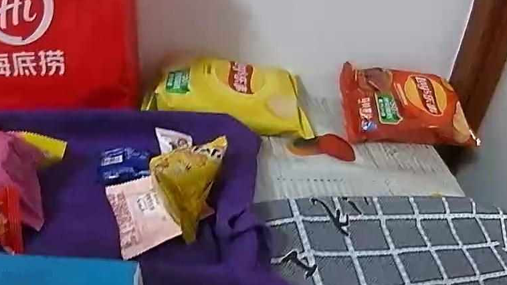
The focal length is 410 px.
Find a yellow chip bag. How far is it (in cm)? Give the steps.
Position in the image: (261, 96)
Edge pixels: (159, 83), (299, 106)
Size in the image = sqrt((299 - 159)**2 + (106 - 83)**2) = 142 px
Real size ~ 16.0 cm
Distance = focal length * real size / size in the image = 410 * 16.0 / 142 = 46.2 cm
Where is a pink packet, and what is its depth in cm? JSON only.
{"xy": [146, 223], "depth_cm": 32.7}
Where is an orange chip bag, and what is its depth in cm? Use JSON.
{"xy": [387, 105], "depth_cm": 46.0}
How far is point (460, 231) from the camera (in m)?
0.36
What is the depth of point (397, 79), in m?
0.49
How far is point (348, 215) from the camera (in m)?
0.36
